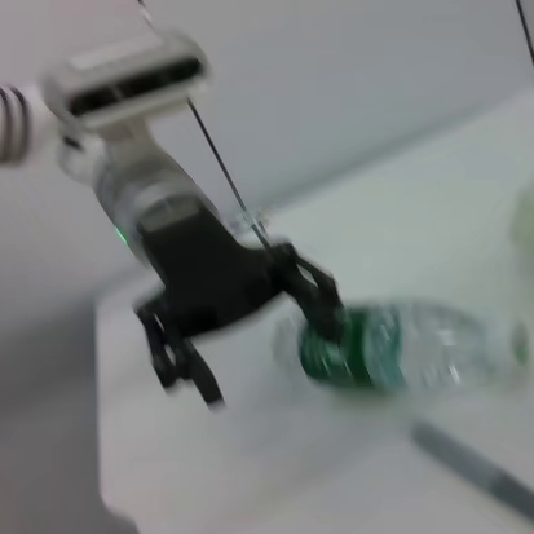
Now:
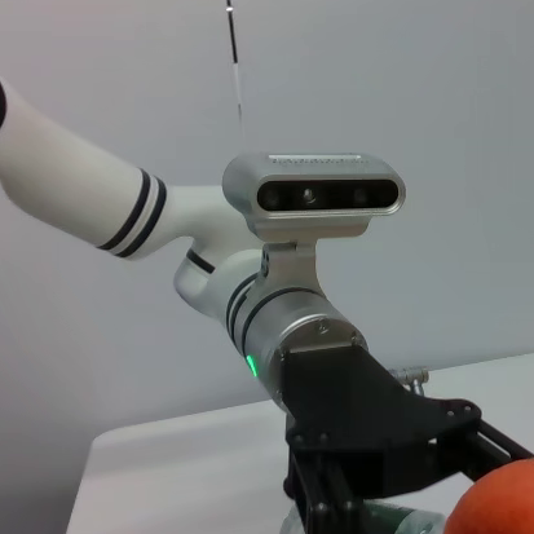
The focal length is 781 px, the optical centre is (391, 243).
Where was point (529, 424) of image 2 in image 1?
[480, 183]
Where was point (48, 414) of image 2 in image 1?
[47, 291]
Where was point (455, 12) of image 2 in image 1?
out of view
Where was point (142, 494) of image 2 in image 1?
hidden
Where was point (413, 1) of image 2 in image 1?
out of view
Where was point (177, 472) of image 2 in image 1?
hidden
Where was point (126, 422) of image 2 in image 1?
[120, 277]
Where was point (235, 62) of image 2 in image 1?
out of view
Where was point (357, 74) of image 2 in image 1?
out of view
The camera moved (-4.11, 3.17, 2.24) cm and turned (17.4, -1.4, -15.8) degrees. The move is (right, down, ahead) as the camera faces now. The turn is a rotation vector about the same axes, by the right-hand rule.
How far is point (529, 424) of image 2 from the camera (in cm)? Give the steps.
In image 1: (480, 183)
Lens distortion: small
With the camera's turn undone = (480, 183) rotated by (-17.4, 1.4, 15.8) degrees = (482, 451)
Shift in x = 482 - 529 = -47 px
Pixels from centre = 482 - 391 = 91 px
Depth = (focal length × move right - pixels from centre × move ahead) / shift = (781 × (-4.11) - 91 × 2.24) / (-47) = (-3209.91 - 203.84) / (-47) = -3413.75 / (-47) = 72.6 cm
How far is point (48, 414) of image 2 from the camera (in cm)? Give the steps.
In image 1: (47, 291)
Lens distortion: small
With the camera's turn undone = (47, 291) rotated by (-17.4, 1.4, 15.8) degrees = (20, 436)
Shift in x = 20 - 48 = -28 px
Pixels from centre = 20 - 391 = -371 px
Depth = (focal length × move right - pixels from centre × move ahead) / shift = (781 × (-4.11) - (-371) × 2.24) / (-28) = (-3209.91 - (-831.04)) / (-28) = -2378.87 / (-28) = 85.0 cm
